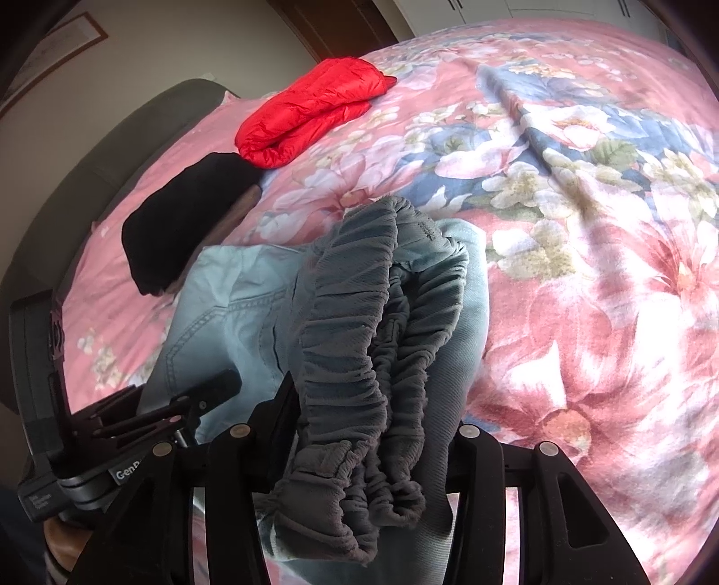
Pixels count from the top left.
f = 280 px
The z-distance from the camera to point 289,117 is 28.7 centimeters.
The depth of the bunched waistband seen at 359,315 is 8.8 centimeters.
Point 533,380 is at a depth of 9.4 centimeters.
